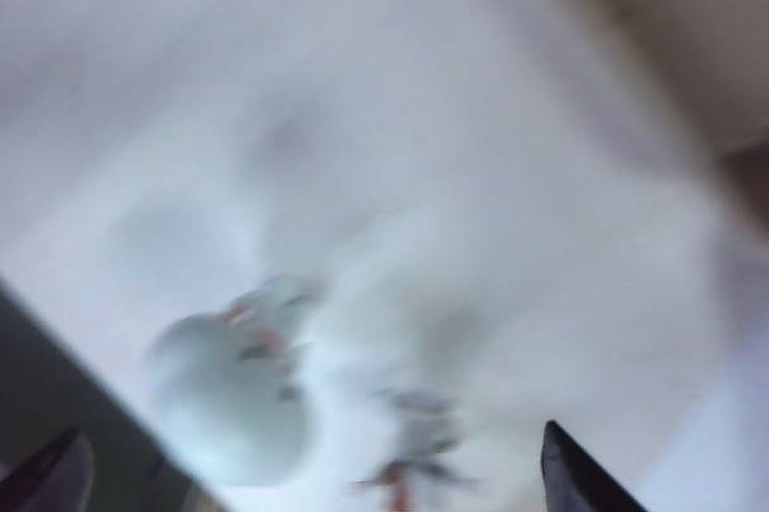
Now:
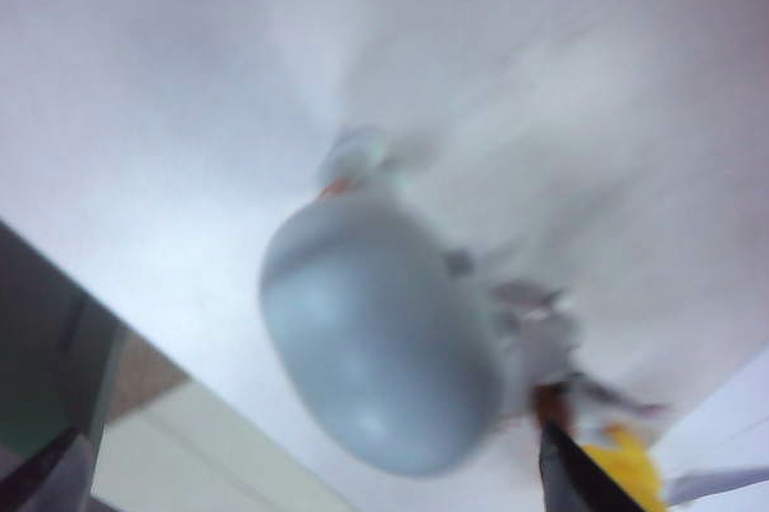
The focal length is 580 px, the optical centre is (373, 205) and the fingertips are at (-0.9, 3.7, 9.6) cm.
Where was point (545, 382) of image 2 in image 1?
[397, 459]
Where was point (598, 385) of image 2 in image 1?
[436, 463]
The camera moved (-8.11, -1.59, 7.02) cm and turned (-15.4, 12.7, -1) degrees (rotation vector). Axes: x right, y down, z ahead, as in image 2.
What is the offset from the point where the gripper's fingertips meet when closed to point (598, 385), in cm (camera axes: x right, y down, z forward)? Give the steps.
In image 1: (436, 463)
Lens distortion: small
Corrected for the turn = (436, 463) rotated by (15.4, -12.7, 1) degrees = (303, 292)
Shift in x = 303 - 598 = -295 px
Pixels from centre = 303 - 373 = -70 px
Depth = (focal length × move right - pixels from centre × move ahead) / shift = (580 × (-8.11) - (-70) × 7.02) / (-295) = (-4703.8 - (-491.4)) / (-295) = -4212.4 / (-295) = 14.3 cm
Right of the camera = (x - centre x) × depth / focal length = (598 - 373) × 14.3 / 580 = 5.5 cm
Down from the camera = (y - centre y) × depth / focal length = (385 - 205) × 14.3 / 580 = 4.4 cm
From the fingertips = (right, down, depth) - fingertips = (5.5, 4.4, 14.3) - (-0.9, 3.7, 9.6) = (6.4, 0.7, 4.7) cm
Between the fingers? no
